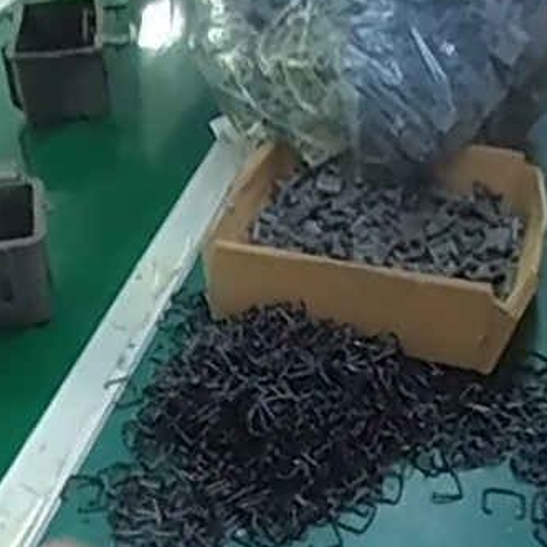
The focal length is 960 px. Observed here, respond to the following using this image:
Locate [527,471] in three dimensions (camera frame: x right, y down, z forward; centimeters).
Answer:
(15.7, 12.2, 59.3)

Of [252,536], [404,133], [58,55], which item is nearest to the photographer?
[252,536]

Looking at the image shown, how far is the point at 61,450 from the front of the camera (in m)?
0.604

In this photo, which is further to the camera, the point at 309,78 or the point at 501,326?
the point at 309,78

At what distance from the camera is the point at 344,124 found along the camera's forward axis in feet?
2.506

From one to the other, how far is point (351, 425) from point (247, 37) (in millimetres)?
375

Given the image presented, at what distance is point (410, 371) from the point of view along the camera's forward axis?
64.3cm

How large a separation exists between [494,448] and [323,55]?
33.1 cm

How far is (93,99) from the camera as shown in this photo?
3.333 feet

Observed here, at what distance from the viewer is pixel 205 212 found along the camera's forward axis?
0.807 m

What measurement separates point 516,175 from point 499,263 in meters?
0.086

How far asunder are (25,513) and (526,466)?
0.307 meters

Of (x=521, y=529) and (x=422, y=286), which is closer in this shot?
(x=521, y=529)

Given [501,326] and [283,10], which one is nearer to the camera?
[501,326]

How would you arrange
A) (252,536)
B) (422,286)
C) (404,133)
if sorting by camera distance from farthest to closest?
(404,133) > (422,286) > (252,536)

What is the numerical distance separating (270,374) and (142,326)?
0.164 meters

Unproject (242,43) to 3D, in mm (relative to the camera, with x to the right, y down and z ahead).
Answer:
(-27, -193, 816)

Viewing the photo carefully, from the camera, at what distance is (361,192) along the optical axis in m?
0.775

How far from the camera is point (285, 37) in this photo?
2.576 feet

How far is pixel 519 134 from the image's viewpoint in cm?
87.7

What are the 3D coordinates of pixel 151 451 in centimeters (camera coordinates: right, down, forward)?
(-7.8, 11.4, 60.3)

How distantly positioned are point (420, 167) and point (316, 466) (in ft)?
0.982

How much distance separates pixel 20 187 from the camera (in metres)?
0.749
